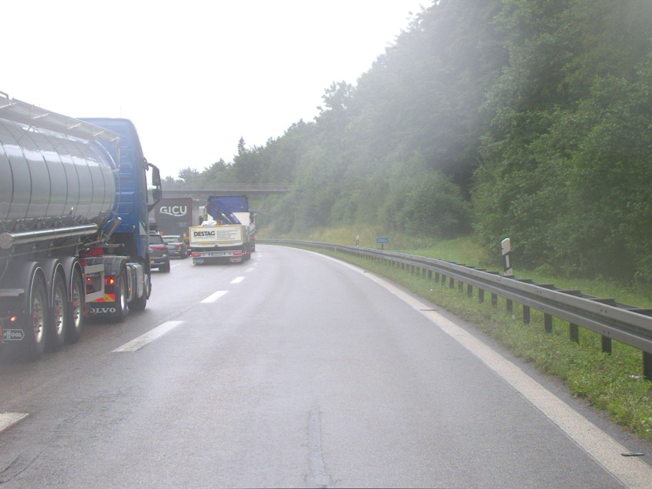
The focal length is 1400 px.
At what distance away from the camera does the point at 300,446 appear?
9735 millimetres

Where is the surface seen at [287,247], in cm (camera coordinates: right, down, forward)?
(-187, 16, 6727)

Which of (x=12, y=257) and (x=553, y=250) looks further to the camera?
(x=553, y=250)

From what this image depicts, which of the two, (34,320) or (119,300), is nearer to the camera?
(34,320)

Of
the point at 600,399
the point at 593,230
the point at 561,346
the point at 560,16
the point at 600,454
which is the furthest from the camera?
the point at 560,16

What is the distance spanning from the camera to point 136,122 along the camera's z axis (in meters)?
26.3

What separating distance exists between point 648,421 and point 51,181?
9835mm

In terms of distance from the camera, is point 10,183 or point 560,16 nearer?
point 10,183

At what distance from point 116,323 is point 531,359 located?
29.3 ft

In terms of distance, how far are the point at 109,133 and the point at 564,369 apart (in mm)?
10590

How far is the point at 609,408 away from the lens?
11.3m

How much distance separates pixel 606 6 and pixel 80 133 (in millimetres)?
28335

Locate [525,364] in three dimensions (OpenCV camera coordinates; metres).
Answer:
(2.24, 1.33, 15.64)

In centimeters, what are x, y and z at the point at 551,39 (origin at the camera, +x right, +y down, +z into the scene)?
(807, -728, 4986)

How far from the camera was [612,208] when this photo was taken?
40121mm

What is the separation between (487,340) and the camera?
18.7 meters

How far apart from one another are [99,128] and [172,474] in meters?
13.6

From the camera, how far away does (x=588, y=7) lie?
1826 inches

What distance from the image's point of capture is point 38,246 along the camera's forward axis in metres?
17.8

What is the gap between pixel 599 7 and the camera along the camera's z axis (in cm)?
4975

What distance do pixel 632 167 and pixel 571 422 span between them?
31.3 meters

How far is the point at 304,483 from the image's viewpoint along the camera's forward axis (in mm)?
8343

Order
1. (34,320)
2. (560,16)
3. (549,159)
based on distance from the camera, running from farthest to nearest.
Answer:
(560,16), (549,159), (34,320)
